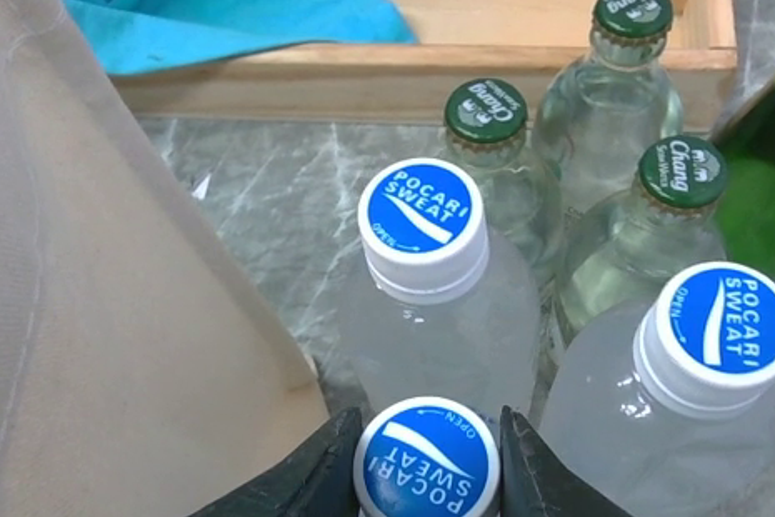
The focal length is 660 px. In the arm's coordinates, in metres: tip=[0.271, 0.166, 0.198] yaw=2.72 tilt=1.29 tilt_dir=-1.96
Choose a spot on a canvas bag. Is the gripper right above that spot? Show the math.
Canvas bag: at (104, 379)
Where the gripper would land: (429, 427)
Gap right in the picture ≈ -0.073 m
Gap up in the picture ≈ 0.009 m
Picture right, in the arm's axes = (cos(yaw), sin(yaw)) = (cos(2.72), sin(2.72)) = (-0.912, 0.409)
Picture up, in the arm's axes = (-sin(yaw), cos(yaw)) = (-0.409, -0.912)
Move = gap right · picture right + gap up · picture up = -0.073 · (-0.912, 0.409) + 0.009 · (-0.409, -0.912) = (0.063, -0.038) m
Goal = tip + move = (0.271, 0.166) + (0.063, -0.038) = (0.334, 0.128) m
Length of the move = √(0.063² + (-0.038)²) = 0.074 m
Lined up (within 0.02 m)? 0.074 ≥ 0.02, so no
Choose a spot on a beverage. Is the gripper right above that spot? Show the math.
Beverage: at (664, 404)
Where the gripper would land: (429, 427)
Gap right in the picture ≈ 0.053 m
Gap up in the picture ≈ 0.005 m
Picture right, in the arm's axes = (cos(yaw), sin(yaw)) = (cos(2.72), sin(2.72)) = (-0.912, 0.409)
Picture up, in the arm's axes = (-sin(yaw), cos(yaw)) = (-0.409, -0.912)
Move = gap right · picture right + gap up · picture up = 0.053 · (-0.912, 0.409) + 0.005 · (-0.409, -0.912) = (-0.050, 0.017) m
Goal = tip + move = (0.271, 0.166) + (-0.050, 0.017) = (0.221, 0.183) m
Length of the move = √((-0.050)² + 0.017²) = 0.053 m
Lined up (within 0.02 m)? 0.053 ≥ 0.02, so no
